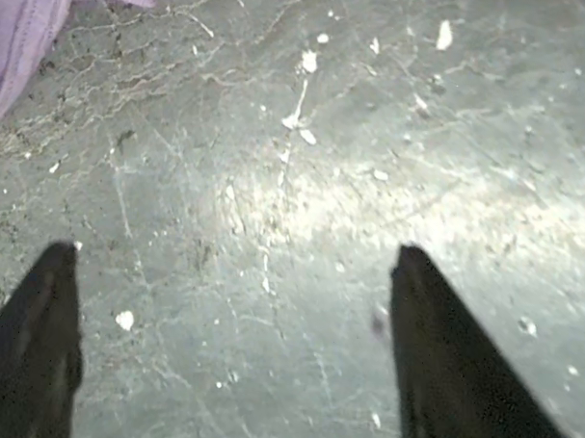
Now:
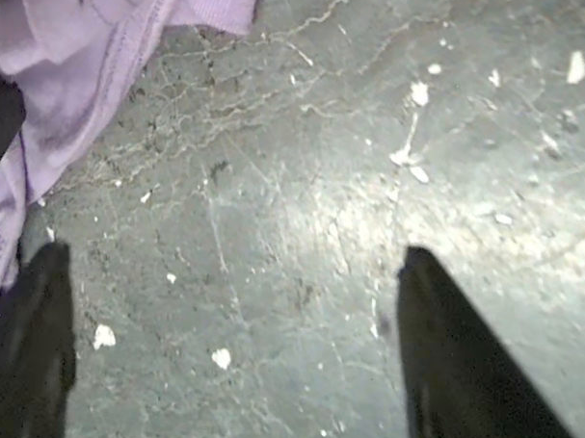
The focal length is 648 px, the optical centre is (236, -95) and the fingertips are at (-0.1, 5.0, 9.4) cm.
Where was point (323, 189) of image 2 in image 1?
[221, 153]
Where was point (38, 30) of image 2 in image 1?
out of view
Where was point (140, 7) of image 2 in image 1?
out of view
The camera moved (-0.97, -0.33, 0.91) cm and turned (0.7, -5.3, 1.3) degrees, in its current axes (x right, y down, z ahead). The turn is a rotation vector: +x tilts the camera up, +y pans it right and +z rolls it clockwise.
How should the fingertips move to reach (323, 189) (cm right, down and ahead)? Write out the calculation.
Match in image 1: (221, 153)
Lens distortion: small
Without the rotation = (221, 153) rotated by (-0.7, 5.3, -1.3) degrees = (287, 162)
Shift in x = 287 - 323 = -36 px
Pixels from centre = 287 - 236 = 51 px
Depth = (focal length * move right - pixels from centre * move ahead) / shift = (648 * (-0.97) - 51 * 0.91) / (-36) = (-628.56 - 46.41) / (-36) = -674.97 / (-36) = 18.7 cm
Right of the camera ≈ 2.5 cm
Down from the camera ≈ 7.7 cm
Offset = (right, down, depth) - fingertips = (2.5, 7.7, 18.7) - (-0.1, 5.0, 9.4) = (2.6, 2.7, 9.3) cm
Would closing now pinch that exact spot? no
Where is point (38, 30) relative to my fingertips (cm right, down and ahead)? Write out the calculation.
Match in image 1: out of view, so can't triangulate
Depth ≈ 17.2 cm
Right of the camera ≈ -5.2 cm
Down from the camera ≈ 3.1 cm
Offset = (right, down, depth) - fingertips = (-5.2, 3.1, 17.2) - (-0.1, 5.0, 9.4) = (-5.1, -1.9, 7.8) cm
Would closing now pinch that exact spot? no
